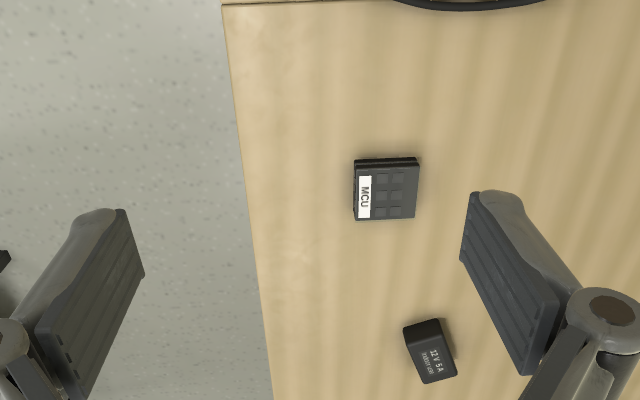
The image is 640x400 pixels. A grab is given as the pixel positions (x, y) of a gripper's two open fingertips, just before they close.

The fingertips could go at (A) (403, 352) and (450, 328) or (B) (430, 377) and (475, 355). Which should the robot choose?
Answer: A

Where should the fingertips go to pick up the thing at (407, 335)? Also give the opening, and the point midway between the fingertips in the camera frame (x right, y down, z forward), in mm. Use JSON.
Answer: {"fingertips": [[404, 353], [453, 339]], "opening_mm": 75, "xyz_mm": [161, 217, 678]}

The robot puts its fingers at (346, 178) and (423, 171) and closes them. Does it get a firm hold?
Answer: Yes

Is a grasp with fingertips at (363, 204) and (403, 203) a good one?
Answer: No

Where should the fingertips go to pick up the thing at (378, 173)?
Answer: [[344, 188], [422, 185]]

